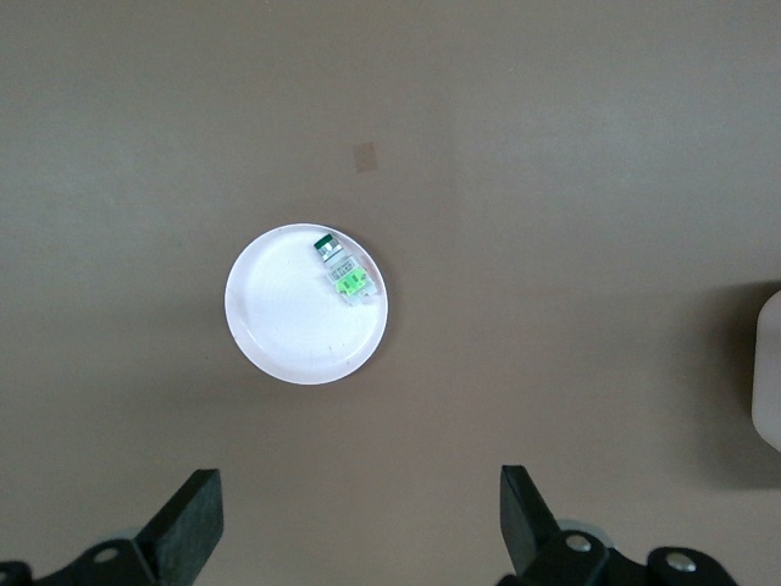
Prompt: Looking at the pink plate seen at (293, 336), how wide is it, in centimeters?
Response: 18.8

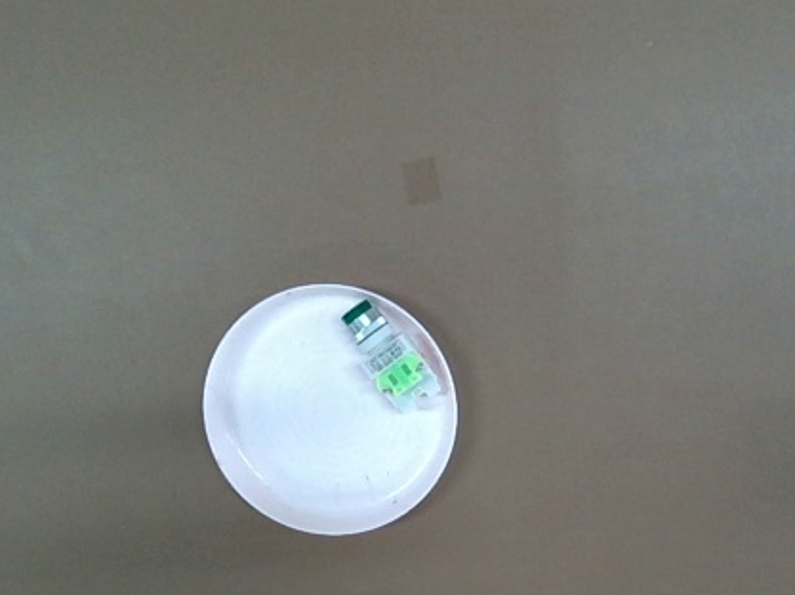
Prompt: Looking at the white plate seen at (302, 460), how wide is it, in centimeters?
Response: 18.8

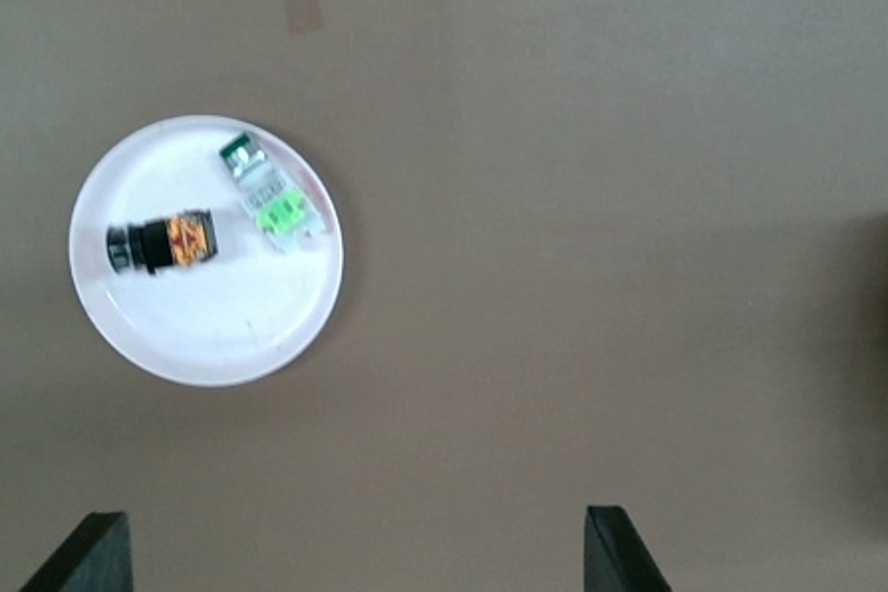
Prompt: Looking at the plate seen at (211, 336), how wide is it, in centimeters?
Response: 18.8

